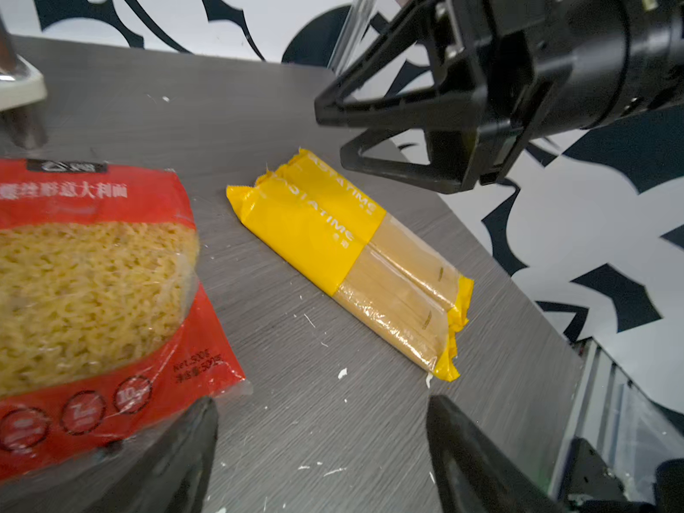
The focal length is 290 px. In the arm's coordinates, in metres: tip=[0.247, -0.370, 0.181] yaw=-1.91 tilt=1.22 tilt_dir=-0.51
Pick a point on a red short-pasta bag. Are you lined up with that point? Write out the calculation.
Red short-pasta bag: at (42, 287)
Where the gripper would land if it went straight down: (221, 470)
Offset right in the image ≈ -0.139 m
Offset up in the image ≈ 0.080 m
Image right, in the arm's axes = (cos(yaw), sin(yaw)) = (cos(-1.91), sin(-1.91)) = (-0.333, -0.943)
Image up, in the arm's axes = (-sin(yaw), cos(yaw)) = (0.943, -0.333)
Move = offset right · image right + offset up · image up = -0.139 · (-0.333, -0.943) + 0.080 · (0.943, -0.333) = (0.122, 0.104) m
Target = tip + move = (0.247, -0.370) + (0.122, 0.104) = (0.369, -0.266) m
Length of the move = √(0.122² + 0.104²) = 0.160 m
Lined up (within 0.02 m)? 0.160 ≥ 0.02, so no
